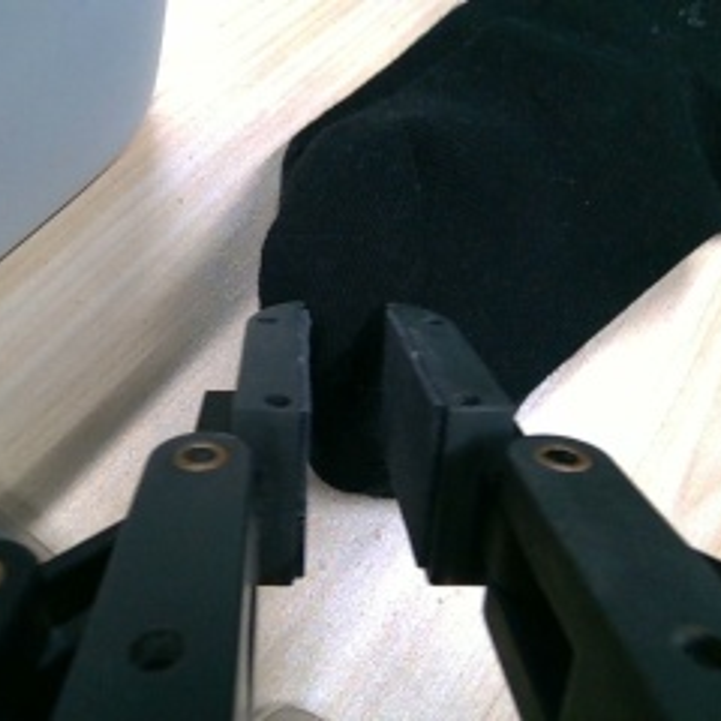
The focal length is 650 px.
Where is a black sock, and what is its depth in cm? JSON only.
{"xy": [551, 151], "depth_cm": 15.2}
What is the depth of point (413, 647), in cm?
13.1
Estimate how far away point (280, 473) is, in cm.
7.5
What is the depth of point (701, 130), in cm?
17.1
